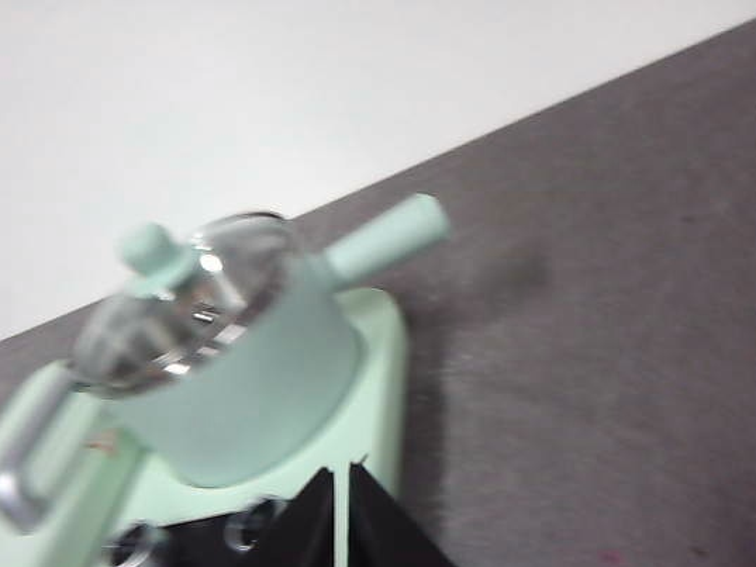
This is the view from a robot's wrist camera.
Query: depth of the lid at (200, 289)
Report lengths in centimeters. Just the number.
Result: 35
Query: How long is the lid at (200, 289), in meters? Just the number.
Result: 0.15
